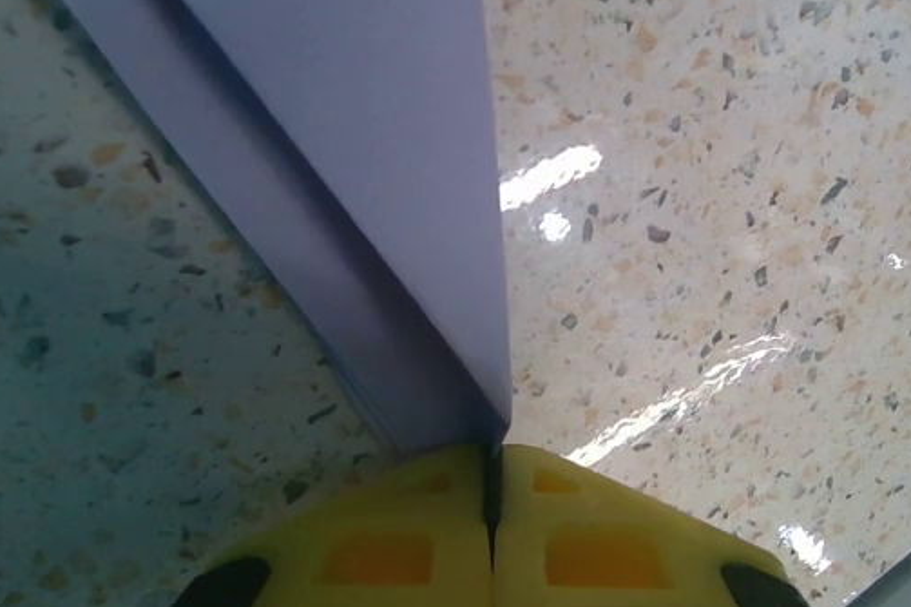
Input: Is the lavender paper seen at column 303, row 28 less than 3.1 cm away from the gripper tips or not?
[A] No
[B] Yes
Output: A
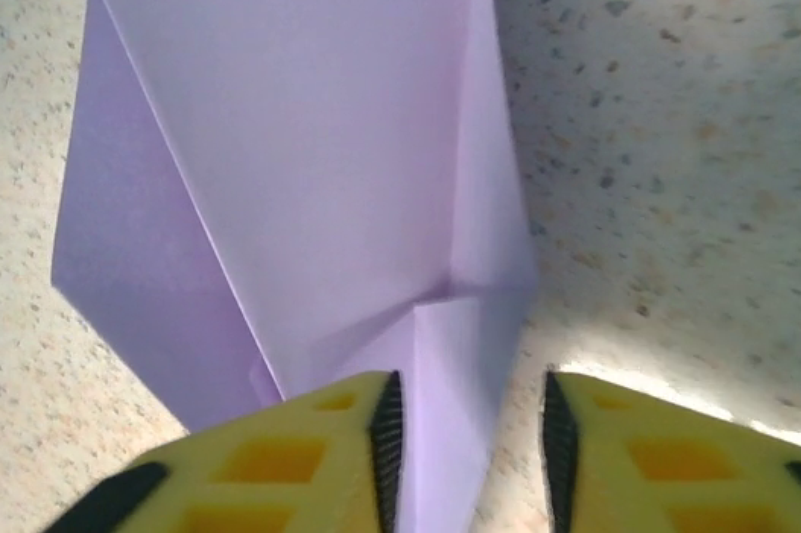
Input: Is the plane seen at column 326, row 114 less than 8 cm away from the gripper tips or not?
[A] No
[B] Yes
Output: B
